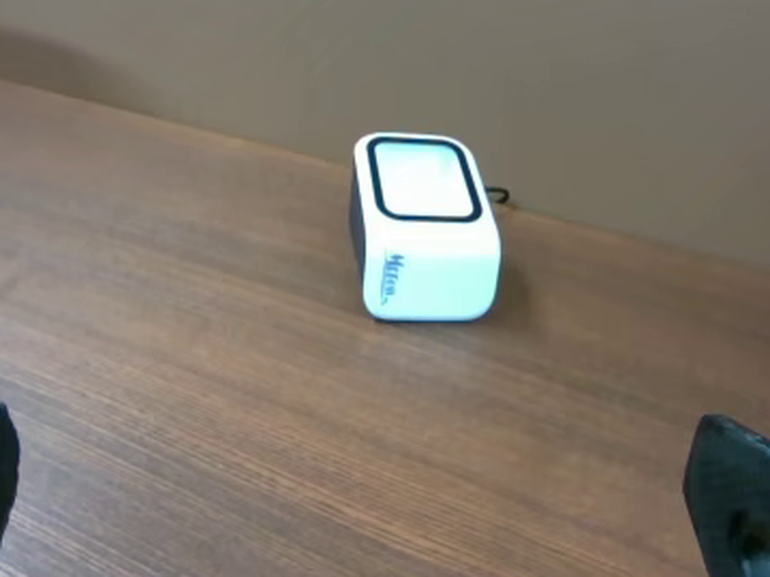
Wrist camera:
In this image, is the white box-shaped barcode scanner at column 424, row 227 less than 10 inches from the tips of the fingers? no
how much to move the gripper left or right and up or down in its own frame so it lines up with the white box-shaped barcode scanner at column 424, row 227 right: 1.7 inches / down: 5.3 inches
